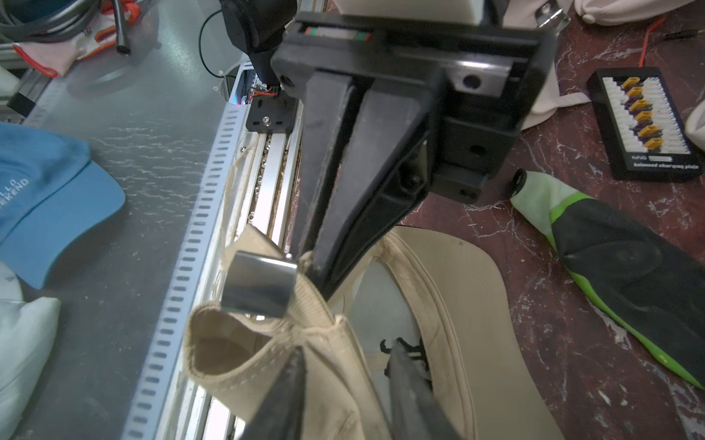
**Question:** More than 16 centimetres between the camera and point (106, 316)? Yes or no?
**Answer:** Yes

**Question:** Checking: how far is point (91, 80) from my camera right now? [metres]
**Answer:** Roughly 0.462 metres

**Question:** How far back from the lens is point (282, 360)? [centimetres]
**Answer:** Roughly 8.6 centimetres

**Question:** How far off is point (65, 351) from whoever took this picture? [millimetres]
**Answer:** Roughly 281 millimetres

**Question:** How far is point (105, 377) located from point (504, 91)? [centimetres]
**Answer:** Roughly 41.5 centimetres

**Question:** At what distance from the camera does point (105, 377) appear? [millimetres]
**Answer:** Roughly 267 millimetres

